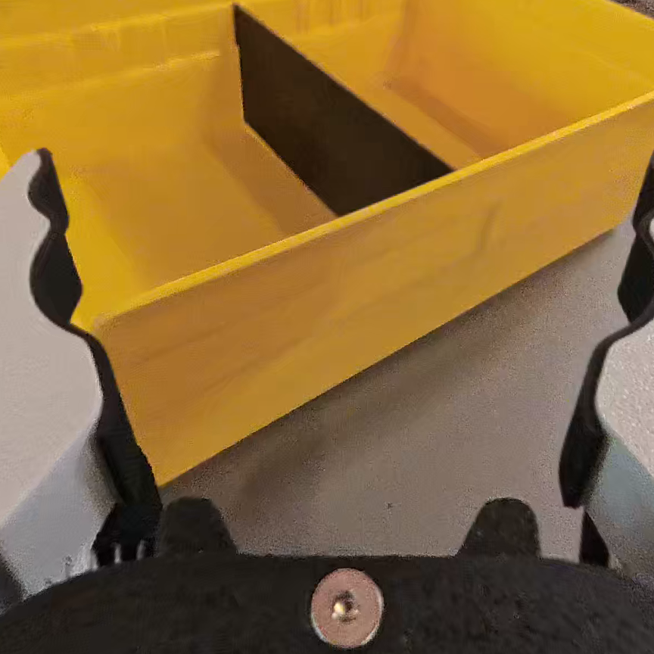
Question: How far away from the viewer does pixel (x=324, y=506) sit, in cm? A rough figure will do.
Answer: 23

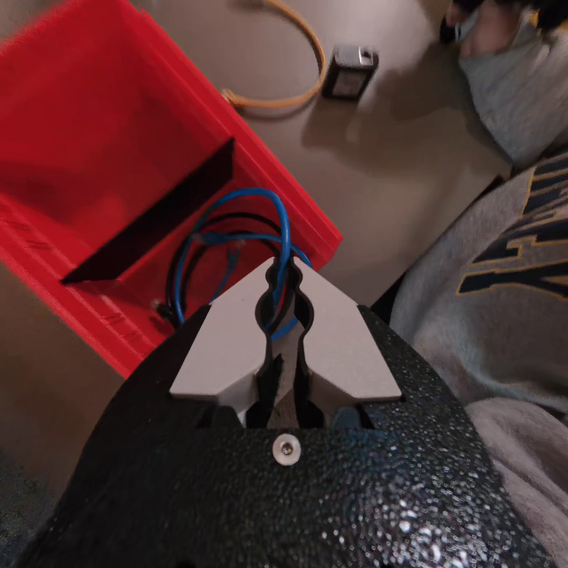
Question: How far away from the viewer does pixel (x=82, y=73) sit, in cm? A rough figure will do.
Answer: 22

